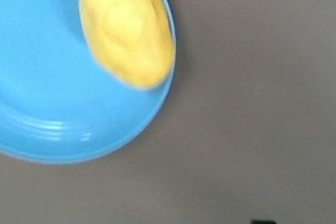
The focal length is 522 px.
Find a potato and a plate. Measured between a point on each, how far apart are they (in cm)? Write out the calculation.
Potato: at (128, 24), depth ~ 32.8 cm
Plate: at (18, 73), depth ~ 40.3 cm
Gap across the image ~ 9.3 cm
Depth gap = 40.3 - 32.8 = 7.5 cm
Straight-line distance = sqrt(gap across the image**2 + depth gap**2) = sqrt(9.3**2 + 7.5**2) = 11.9 cm
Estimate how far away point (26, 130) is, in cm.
41.5
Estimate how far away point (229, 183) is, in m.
0.42
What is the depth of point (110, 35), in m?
0.33
